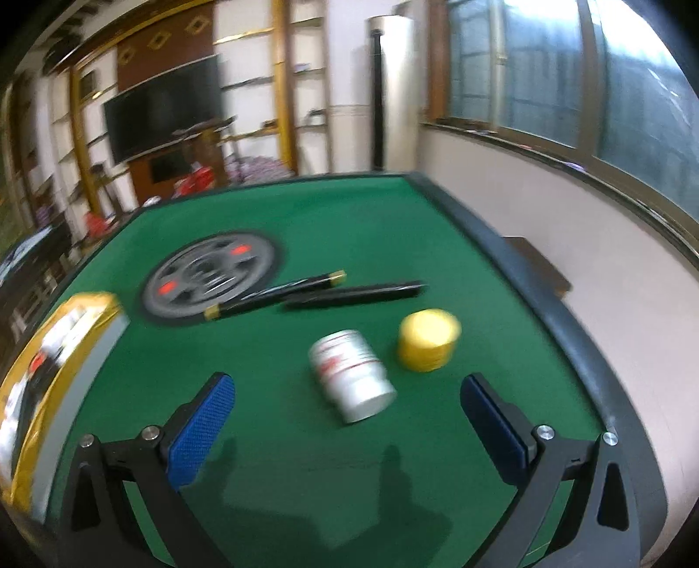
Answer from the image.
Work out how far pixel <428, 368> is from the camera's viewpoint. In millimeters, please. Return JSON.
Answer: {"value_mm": 205}
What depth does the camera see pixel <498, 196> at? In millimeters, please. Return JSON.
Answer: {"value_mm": 1151}
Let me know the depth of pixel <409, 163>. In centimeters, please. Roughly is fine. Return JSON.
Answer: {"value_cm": 182}
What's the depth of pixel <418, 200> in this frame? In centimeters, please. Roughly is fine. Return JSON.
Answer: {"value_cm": 52}
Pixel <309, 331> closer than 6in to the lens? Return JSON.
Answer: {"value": false}
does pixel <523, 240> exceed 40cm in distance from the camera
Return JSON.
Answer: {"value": true}
